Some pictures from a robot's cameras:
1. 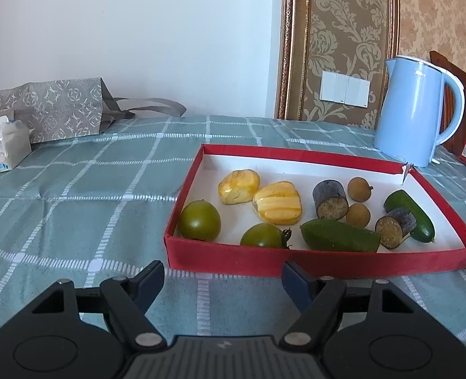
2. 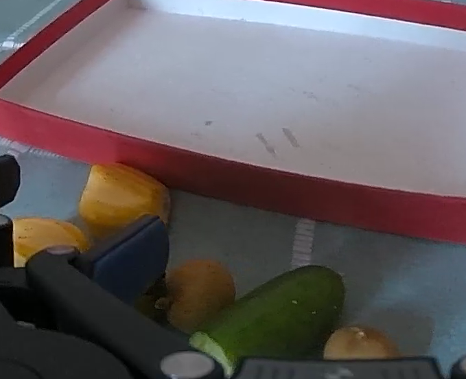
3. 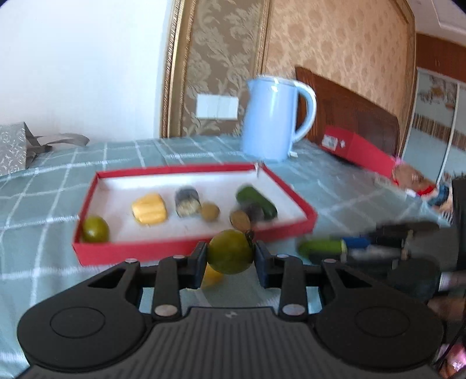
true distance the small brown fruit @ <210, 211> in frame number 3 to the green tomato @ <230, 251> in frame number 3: 6.5 in
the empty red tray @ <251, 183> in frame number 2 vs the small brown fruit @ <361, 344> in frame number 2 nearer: the small brown fruit
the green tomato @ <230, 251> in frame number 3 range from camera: 5.3 in
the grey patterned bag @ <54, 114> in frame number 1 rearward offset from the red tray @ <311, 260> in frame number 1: 9.4 in
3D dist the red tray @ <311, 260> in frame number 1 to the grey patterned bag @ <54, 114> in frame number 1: 20.6 in
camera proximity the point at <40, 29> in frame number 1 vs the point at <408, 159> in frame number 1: the point at <408, 159> in frame number 1
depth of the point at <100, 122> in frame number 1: 17.2 in
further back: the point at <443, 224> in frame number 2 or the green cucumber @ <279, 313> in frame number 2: the point at <443, 224> in frame number 2
